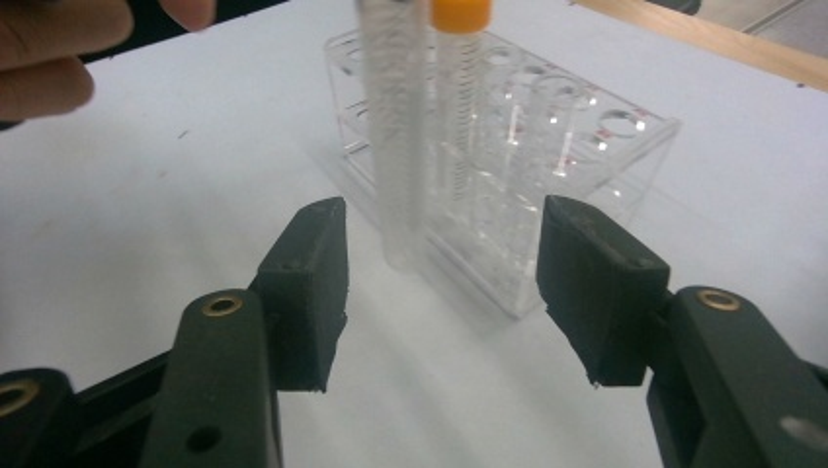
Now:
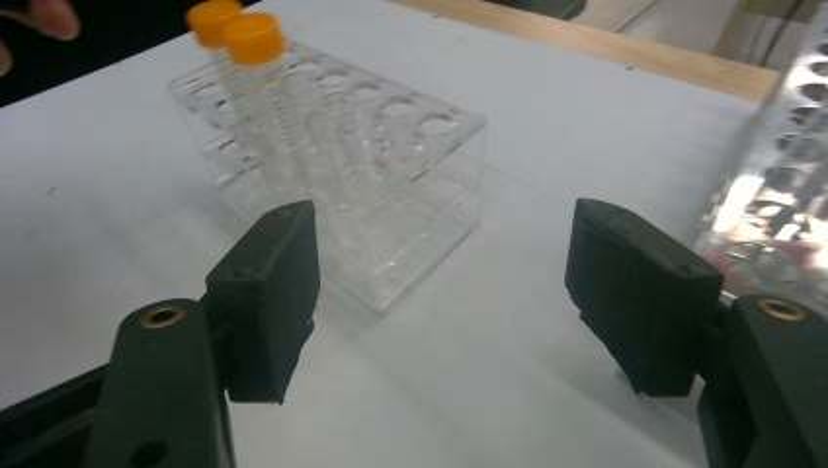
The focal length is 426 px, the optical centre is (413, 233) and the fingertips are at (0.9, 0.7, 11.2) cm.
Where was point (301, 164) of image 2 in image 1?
[465, 145]
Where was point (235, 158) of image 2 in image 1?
[369, 127]
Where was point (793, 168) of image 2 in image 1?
out of view
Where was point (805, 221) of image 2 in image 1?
out of view
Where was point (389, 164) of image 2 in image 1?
[573, 160]
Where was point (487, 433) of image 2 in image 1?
out of view
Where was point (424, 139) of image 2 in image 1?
[609, 139]
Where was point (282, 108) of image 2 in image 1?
[466, 83]
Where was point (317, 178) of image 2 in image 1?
[482, 162]
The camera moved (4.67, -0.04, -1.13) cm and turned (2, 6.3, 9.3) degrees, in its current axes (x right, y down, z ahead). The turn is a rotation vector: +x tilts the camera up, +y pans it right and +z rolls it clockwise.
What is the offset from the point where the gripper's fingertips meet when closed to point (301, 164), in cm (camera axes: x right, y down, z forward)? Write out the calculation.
Same point in image 1: (465, 145)
Lens distortion: small
With the camera's turn undone = (465, 145) rotated by (-2, -6.3, -9.3) degrees = (404, 157)
Shift in x = 404 - 301 = 103 px
Pixels from centre = 404 - 413 = -9 px
Depth = (focal length × move right - pixels from centre × move ahead) / shift = (426 × 4.67 - (-9) × (-1.13)) / 103 = (1989.42 - 10.17) / 103 = 1979.25 / 103 = 19.2 cm
Right of the camera = (x - centre x) × depth / focal length = (301 - 413) × 19.2 / 426 = -5.0 cm
Down from the camera = (y - centre y) × depth / focal length = (164 - 233) × 19.2 / 426 = -3.1 cm
Offset = (right, down, depth) - fingertips = (-5.0, -3.1, 19.2) - (0.9, 0.7, 11.2) = (-5.9, -3.8, 8.0) cm
If I closed now, would that point be between the fingertips? no
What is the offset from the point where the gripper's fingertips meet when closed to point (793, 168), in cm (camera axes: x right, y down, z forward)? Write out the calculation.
Same point in image 1: out of view, so can't triangulate
Depth by eye ≈ 15.6 cm
Right of the camera ≈ 14.1 cm
Down from the camera ≈ -2.4 cm
Offset = (right, down, depth) - fingertips = (14.1, -2.4, 15.6) - (0.9, 0.7, 11.2) = (13.2, -3.1, 4.4) cm
If I closed now, would that point be between the fingertips? no
